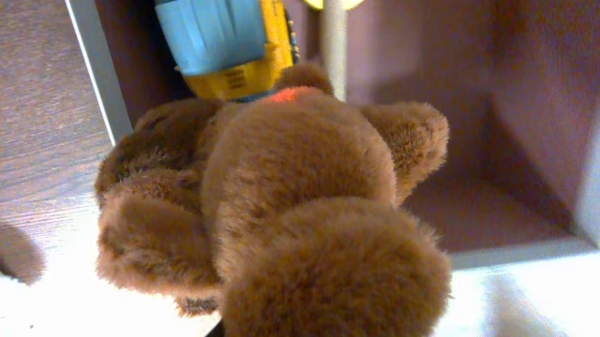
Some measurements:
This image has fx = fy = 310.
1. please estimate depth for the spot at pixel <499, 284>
24.6 centimetres
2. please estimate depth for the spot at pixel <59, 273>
24.4 centimetres
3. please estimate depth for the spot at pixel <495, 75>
19.0 centimetres
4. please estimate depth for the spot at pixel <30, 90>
19.7 centimetres
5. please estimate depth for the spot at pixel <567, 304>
25.3 centimetres
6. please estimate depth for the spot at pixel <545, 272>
24.3 centimetres
